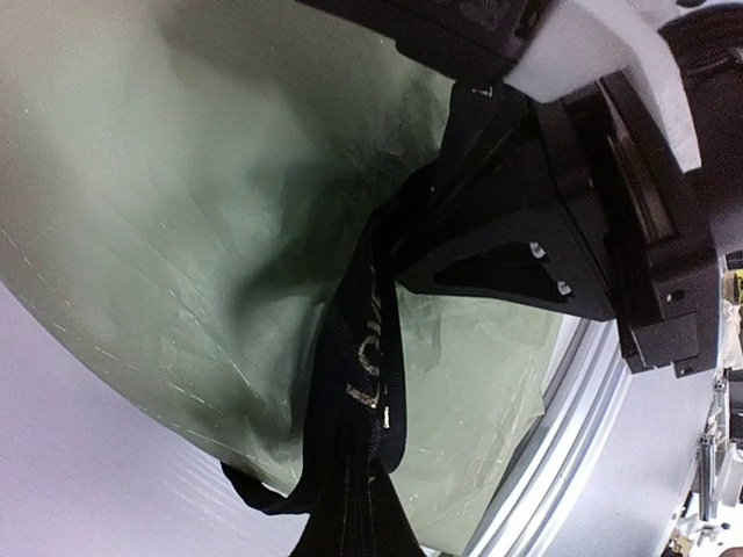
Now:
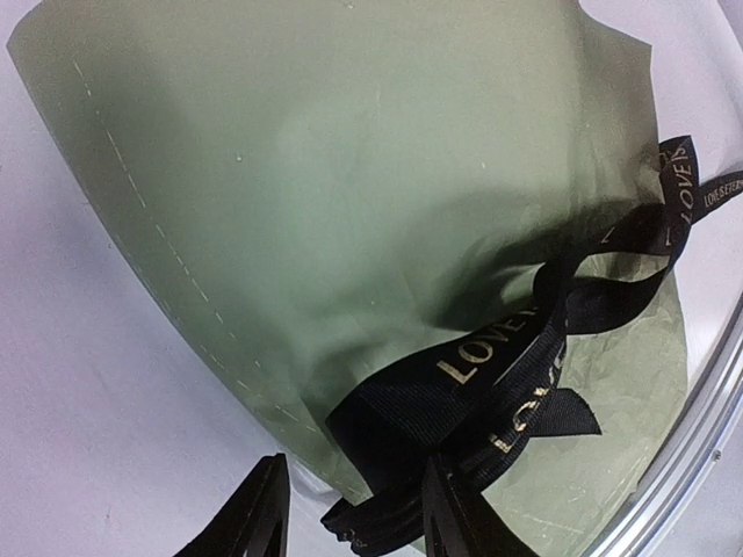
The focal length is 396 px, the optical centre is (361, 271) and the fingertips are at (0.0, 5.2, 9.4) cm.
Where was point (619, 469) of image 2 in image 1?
[505, 383]
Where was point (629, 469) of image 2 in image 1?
[517, 382]
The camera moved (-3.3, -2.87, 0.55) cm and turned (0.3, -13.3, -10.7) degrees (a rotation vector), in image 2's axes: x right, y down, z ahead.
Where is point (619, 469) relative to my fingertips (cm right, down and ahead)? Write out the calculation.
Same point in image 1: (505, 383)
Lens distortion: too large to triangulate
Estimated depth ≈ 15.2 cm
Right of the camera ≈ 12.9 cm
Down from the camera ≈ 9.9 cm
From the fingertips = (right, down, depth) - fingertips = (12.9, 9.9, 15.2) - (0.0, 5.2, 9.4) = (12.9, 4.7, 5.8) cm
Between the fingers? no
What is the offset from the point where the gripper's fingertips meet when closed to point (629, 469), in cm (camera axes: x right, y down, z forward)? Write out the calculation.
Same point in image 1: (517, 382)
Lens distortion: too large to triangulate
Estimated depth ≈ 15.4 cm
Right of the camera ≈ 13.9 cm
Down from the camera ≈ 10.2 cm
From the fingertips = (right, down, depth) - fingertips = (13.9, 10.2, 15.4) - (0.0, 5.2, 9.4) = (13.9, 5.0, 6.0) cm
Between the fingers? no
